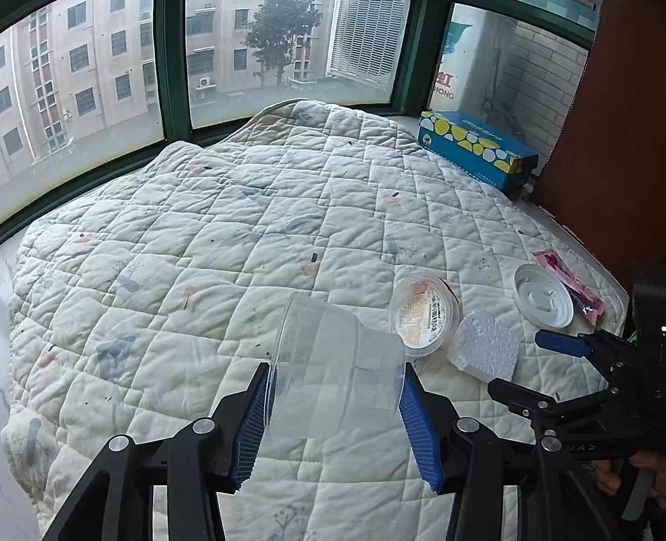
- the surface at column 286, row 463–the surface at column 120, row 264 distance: 11 inches
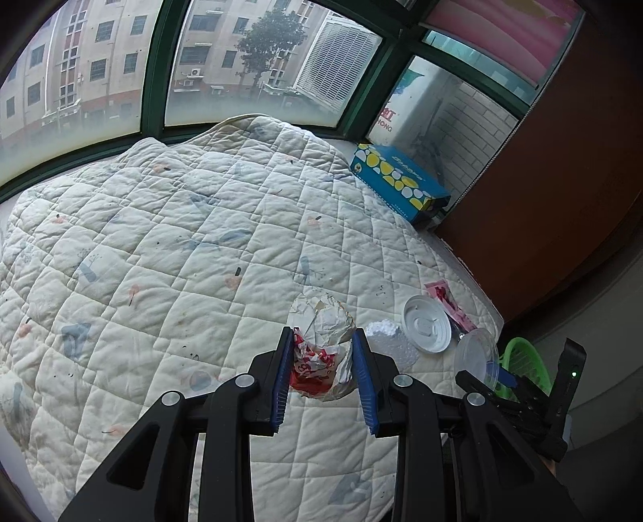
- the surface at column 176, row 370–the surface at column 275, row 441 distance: 5 inches
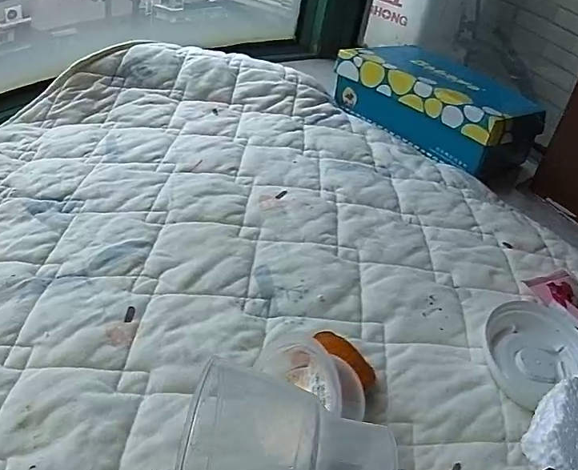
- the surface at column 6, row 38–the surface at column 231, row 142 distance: 13 inches
